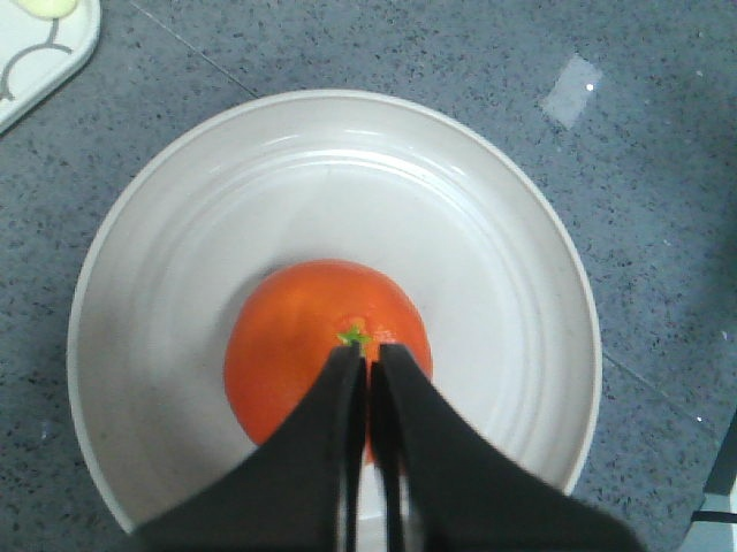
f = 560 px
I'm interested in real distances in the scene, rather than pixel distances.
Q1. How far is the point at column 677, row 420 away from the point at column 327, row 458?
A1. 9.6 inches

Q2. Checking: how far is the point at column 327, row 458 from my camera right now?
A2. 2.9 inches

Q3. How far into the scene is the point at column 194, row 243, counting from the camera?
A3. 9.0 inches

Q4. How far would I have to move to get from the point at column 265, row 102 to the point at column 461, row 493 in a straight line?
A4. 7.3 inches

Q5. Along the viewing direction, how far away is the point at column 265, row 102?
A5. 8.8 inches

